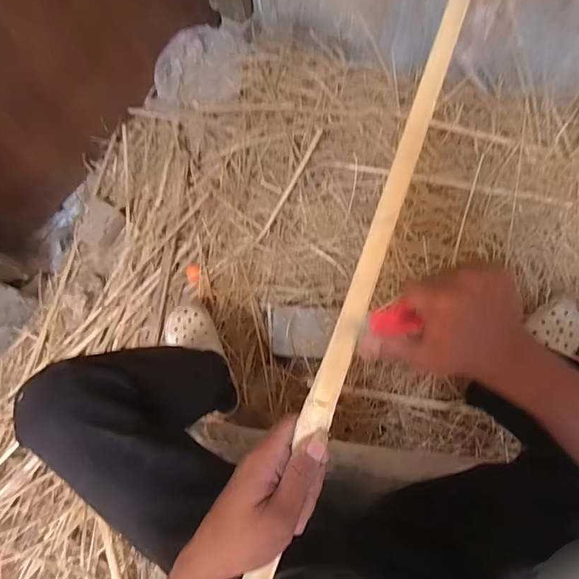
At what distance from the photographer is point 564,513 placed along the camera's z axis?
37.9 cm

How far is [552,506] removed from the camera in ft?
1.29

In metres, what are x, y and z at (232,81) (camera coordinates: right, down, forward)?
(-0.129, -0.499, 1.112)

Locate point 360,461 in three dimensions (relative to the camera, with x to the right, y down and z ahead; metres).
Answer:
(0.109, 0.262, 0.563)

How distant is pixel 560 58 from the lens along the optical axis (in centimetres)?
74.8

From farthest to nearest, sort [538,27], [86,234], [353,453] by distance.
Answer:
[86,234]
[538,27]
[353,453]

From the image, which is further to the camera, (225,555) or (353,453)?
(353,453)

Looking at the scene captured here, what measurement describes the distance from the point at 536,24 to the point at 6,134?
3.268 ft

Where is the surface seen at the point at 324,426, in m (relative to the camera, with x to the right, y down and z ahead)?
(0.028, 0.105, 0.289)

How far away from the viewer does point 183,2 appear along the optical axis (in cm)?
110.4

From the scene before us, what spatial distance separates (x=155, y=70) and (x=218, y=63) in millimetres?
157

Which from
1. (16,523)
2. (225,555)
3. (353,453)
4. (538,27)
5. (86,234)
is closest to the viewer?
(225,555)

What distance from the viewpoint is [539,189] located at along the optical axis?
0.79 m

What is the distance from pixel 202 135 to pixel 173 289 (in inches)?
16.80

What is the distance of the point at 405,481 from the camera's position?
0.53m

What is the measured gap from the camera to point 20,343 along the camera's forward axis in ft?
3.20

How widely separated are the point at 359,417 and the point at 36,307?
778 millimetres

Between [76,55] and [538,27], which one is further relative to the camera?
[76,55]

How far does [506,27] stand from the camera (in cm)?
78.2

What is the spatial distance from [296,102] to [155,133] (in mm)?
373

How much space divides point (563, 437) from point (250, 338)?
0.68 meters

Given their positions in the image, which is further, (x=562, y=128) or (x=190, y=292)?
(x=190, y=292)

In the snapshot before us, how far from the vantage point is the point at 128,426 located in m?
0.47
